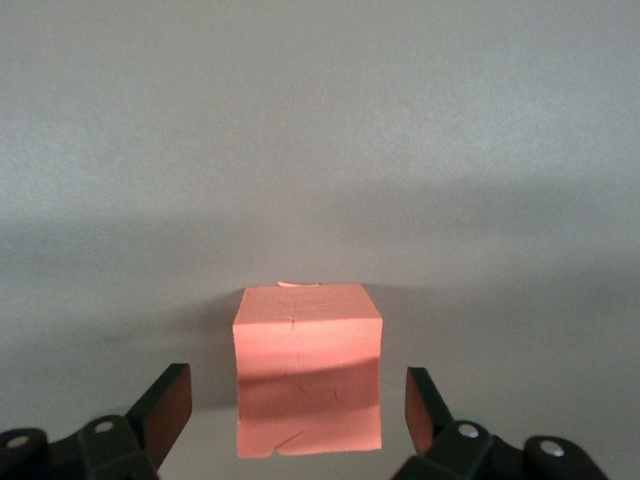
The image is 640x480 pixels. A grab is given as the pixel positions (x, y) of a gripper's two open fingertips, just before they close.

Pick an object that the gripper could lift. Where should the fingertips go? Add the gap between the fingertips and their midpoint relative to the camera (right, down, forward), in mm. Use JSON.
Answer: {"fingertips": [[222, 362], [389, 355]], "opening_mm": 80, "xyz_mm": [-8, 55, 186]}

